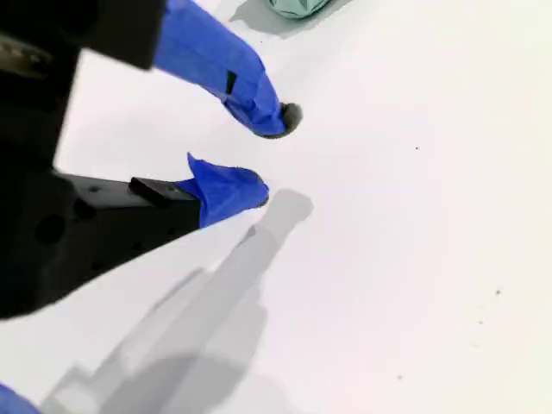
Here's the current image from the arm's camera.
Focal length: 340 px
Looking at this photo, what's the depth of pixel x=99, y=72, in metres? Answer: 0.239
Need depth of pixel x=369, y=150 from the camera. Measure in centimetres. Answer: 14.3
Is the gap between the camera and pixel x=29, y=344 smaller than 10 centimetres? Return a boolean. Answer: false
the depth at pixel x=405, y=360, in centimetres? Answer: 11.0
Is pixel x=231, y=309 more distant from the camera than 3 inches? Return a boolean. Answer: true
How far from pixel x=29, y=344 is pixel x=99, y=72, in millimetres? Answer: 180
